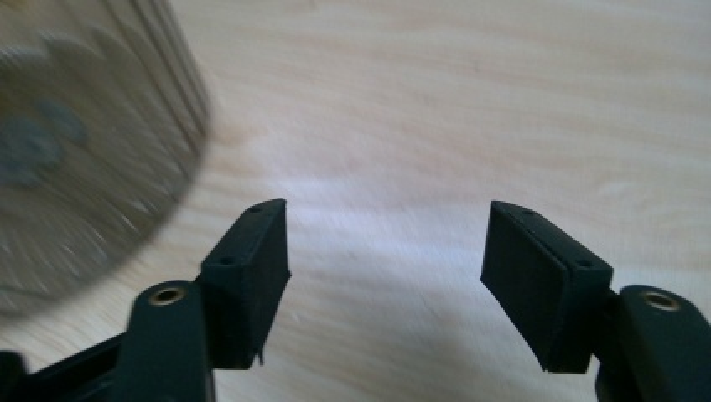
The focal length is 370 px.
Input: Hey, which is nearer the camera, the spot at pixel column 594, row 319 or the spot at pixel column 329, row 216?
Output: The spot at pixel column 594, row 319.
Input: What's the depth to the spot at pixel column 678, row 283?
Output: 12.9 cm.
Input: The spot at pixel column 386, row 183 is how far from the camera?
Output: 15.4 cm.
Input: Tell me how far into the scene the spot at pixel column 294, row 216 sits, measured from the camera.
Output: 14.9 cm.
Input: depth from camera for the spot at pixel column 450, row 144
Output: 16.3 cm.
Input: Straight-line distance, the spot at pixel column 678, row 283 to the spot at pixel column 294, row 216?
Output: 14.3 cm.
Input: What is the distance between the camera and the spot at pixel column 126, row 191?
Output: 15.5 cm.
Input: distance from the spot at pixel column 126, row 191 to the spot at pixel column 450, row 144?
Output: 14.2 cm.
